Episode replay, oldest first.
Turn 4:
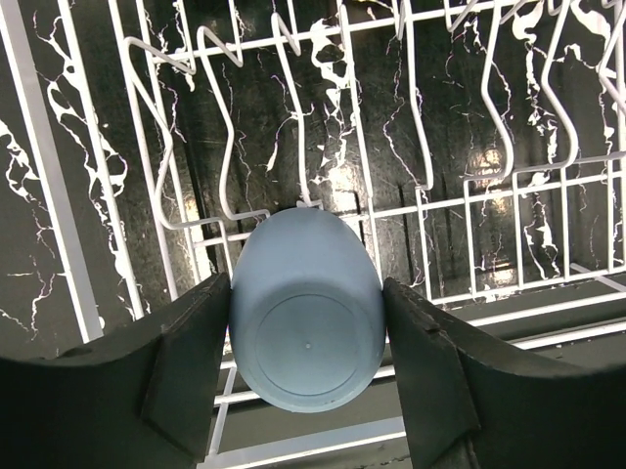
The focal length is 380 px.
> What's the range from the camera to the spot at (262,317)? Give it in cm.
12.1 cm.
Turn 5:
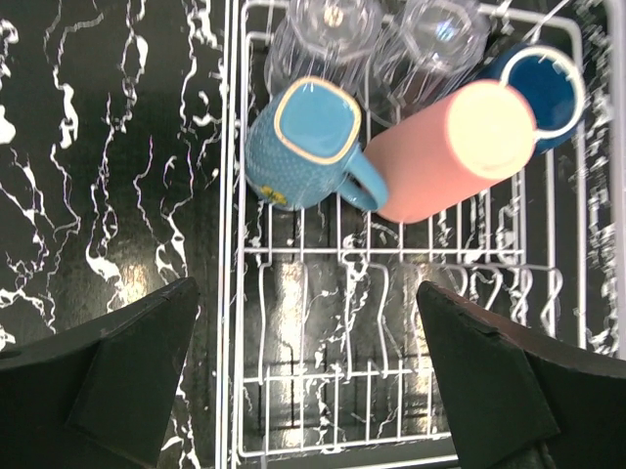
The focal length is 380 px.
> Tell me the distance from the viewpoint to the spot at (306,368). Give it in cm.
34.7 cm.
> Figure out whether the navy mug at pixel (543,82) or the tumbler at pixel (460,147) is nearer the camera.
The tumbler.
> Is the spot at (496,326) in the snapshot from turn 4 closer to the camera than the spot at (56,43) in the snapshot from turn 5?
Yes.
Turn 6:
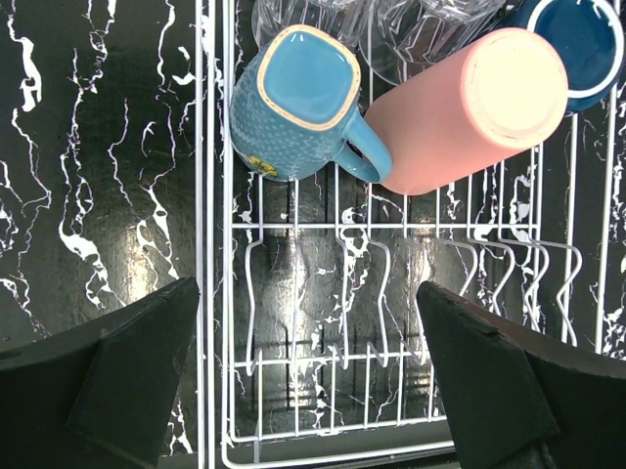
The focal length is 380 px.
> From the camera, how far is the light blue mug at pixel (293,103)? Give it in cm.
19.2 cm.
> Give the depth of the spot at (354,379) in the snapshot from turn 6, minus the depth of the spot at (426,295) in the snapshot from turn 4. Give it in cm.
7.7 cm.
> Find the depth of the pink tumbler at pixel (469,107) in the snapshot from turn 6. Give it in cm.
18.4 cm.
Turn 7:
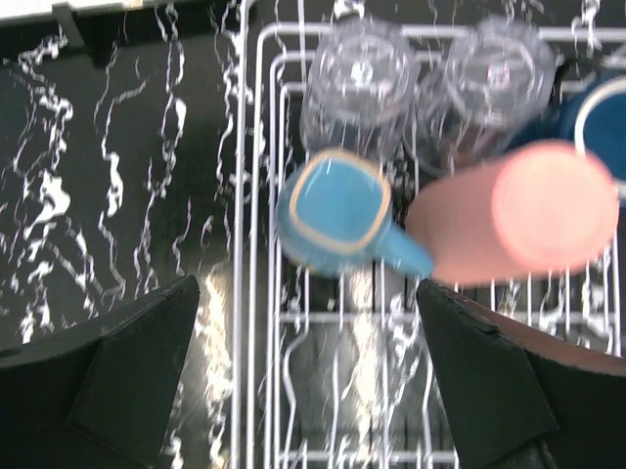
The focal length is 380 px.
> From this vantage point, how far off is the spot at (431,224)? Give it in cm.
25.2 cm.
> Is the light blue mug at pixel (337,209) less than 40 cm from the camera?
Yes.
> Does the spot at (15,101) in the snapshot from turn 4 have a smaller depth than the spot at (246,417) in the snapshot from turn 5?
Yes.
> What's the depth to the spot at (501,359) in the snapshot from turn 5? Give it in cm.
8.6 cm.
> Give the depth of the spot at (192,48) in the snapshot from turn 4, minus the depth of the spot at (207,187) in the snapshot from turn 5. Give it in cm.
-10.2 cm.
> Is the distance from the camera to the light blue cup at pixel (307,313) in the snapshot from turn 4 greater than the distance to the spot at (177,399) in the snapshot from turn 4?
Yes.
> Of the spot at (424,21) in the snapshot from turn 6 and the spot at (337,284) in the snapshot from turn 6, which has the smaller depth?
The spot at (424,21) in the snapshot from turn 6.
